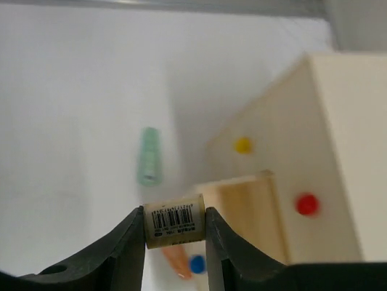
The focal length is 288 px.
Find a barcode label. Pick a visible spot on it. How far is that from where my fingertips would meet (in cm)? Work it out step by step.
Where the fingertips would meet: at (176, 213), depth ≈ 14.9 cm
Barcode label: at (176, 220), depth ≈ 13.4 cm
Ahead = object depth - fingertip depth = 13.4 - 14.9 = -1.5 cm
Right of the fingertips ≈ 0.0 cm
Down from the fingertips ≈ 0.1 cm
Distance = sqrt(ahead^2 + right^2 + down^2) = sqrt((-1.5)^2 + 0.0^2 + 0.1^2) = 1.5 cm
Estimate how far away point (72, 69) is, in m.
0.40
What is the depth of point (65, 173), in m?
0.37
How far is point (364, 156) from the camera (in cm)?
21.4
